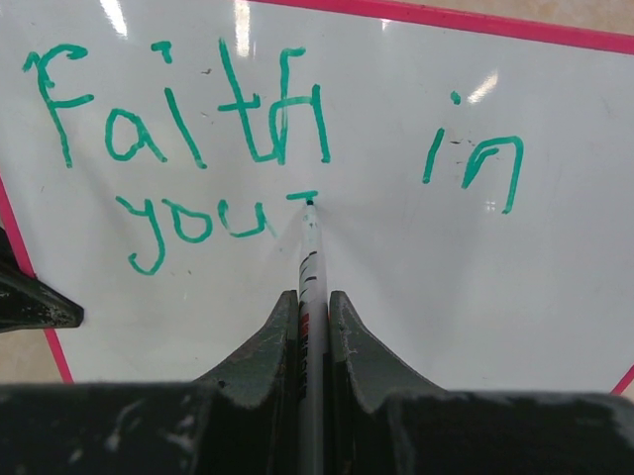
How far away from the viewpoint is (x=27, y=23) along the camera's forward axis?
155mm

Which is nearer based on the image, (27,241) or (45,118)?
(45,118)

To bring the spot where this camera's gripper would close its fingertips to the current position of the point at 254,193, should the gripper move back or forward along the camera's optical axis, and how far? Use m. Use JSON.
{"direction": "forward", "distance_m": 0.042}

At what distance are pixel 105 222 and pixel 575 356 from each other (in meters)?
0.263

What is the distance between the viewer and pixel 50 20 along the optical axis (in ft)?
0.507

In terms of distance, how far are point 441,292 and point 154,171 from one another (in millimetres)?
149

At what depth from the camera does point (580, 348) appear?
237 millimetres

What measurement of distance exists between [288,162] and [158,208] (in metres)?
0.065

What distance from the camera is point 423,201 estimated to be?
189 millimetres

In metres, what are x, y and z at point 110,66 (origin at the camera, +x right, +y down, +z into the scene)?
(-0.078, -0.064, 0.163)

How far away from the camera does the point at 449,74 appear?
15.8 cm

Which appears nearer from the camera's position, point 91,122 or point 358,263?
point 91,122

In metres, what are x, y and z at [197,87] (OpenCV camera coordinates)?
(-0.046, -0.058, 0.166)

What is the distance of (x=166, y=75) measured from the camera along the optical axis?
16.4cm

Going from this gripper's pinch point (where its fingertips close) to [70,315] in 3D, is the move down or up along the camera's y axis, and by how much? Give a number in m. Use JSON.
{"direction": "down", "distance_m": 0.020}

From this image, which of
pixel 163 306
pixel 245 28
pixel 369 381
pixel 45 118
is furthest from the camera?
pixel 163 306

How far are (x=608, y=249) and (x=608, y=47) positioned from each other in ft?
0.312

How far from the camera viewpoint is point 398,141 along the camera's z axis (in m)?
0.174

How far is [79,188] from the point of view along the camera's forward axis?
19.3cm

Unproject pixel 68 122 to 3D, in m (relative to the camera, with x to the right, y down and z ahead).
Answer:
(-0.100, -0.047, 0.176)

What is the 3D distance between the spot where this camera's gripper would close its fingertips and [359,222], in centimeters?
5.9

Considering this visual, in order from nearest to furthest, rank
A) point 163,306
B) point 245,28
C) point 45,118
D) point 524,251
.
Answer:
1. point 245,28
2. point 45,118
3. point 524,251
4. point 163,306

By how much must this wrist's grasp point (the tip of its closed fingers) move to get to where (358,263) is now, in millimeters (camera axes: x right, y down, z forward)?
(20, -9, 62)

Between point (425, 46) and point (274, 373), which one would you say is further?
point (425, 46)

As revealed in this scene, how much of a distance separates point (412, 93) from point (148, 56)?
0.100 m

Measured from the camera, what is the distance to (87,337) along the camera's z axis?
0.247 m

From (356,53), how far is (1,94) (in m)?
0.139
